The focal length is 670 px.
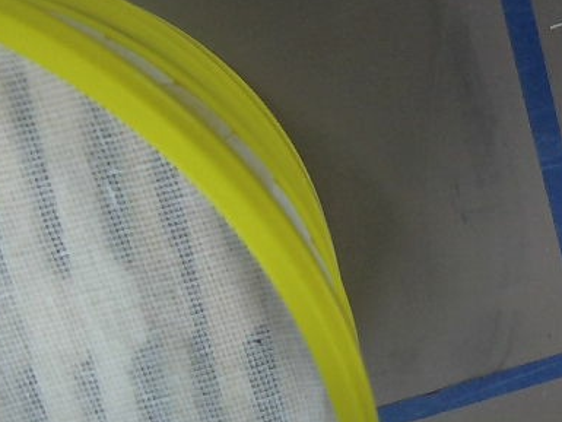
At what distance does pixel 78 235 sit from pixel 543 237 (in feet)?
0.552

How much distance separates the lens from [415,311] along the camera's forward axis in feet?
0.831

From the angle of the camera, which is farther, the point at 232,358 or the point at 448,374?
the point at 448,374

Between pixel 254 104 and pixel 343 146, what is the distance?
3.5 cm

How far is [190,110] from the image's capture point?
4.52 inches

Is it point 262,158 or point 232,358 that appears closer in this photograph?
point 262,158

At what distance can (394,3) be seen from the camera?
0.232m

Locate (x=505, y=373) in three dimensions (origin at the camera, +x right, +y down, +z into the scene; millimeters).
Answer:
(87, 63, 257)

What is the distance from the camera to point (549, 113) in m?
0.238

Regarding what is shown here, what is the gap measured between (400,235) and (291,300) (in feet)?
0.460

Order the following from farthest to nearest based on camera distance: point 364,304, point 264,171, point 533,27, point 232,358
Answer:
1. point 364,304
2. point 533,27
3. point 232,358
4. point 264,171

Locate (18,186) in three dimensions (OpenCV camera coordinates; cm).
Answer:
(-6.1, -0.6, 16.0)

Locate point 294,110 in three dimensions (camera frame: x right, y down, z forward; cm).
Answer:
(0.5, -3.6, 24.0)

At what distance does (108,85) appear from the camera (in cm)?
11.0

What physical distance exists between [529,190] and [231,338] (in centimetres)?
13.7

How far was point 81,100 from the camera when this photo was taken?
0.154m

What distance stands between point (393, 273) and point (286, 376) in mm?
100

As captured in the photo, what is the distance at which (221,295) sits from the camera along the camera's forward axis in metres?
0.160

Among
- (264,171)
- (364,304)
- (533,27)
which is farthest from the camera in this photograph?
(364,304)

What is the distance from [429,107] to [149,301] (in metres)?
0.127

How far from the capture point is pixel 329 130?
24.1 centimetres

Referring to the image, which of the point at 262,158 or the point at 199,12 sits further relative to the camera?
the point at 199,12

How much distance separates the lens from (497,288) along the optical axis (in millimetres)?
251
